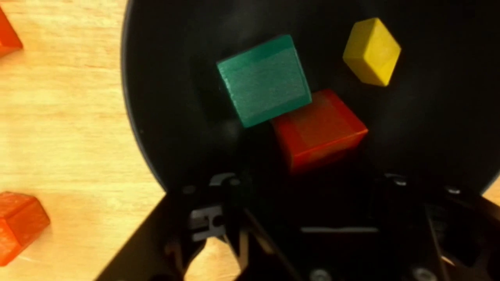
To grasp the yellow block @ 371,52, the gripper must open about 29 mm.
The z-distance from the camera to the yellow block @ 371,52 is 147 mm.
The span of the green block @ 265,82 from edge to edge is 36 mm.
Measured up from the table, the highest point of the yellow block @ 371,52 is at 30 mm.
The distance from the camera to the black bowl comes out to 152 mm.
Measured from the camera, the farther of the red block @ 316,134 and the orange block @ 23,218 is the orange block.
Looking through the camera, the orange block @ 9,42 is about 158 mm away.
